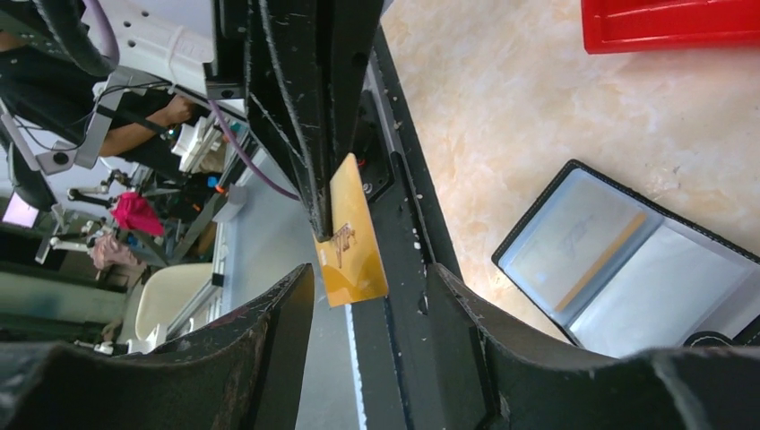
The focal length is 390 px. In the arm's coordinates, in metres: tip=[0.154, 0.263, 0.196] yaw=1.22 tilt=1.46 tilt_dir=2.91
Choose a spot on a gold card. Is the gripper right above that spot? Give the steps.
Gold card: pixel (349, 253)
Going straight down, the gripper lands at: (377, 273)
Gap right in the picture ≈ -0.014 m
Gap up in the picture ≈ 0.013 m
Picture right, in the arm's axes = (cos(yaw), sin(yaw)) = (cos(1.22), sin(1.22)) = (0.344, 0.939)
Picture up, in the arm's axes = (-sin(yaw), cos(yaw)) = (-0.939, 0.344)
Move = gap right × picture right + gap up × picture up = -0.014 × (0.344, 0.939) + 0.013 × (-0.939, 0.344) = (-0.017, -0.009) m
Target = tip + move = (0.154, 0.263) + (-0.017, -0.009) = (0.137, 0.254) m
Length of the move = √((-0.017)² + (-0.009)²) = 0.019 m
Lined up (within 0.02 m)? 0.019 < 0.02, so yes
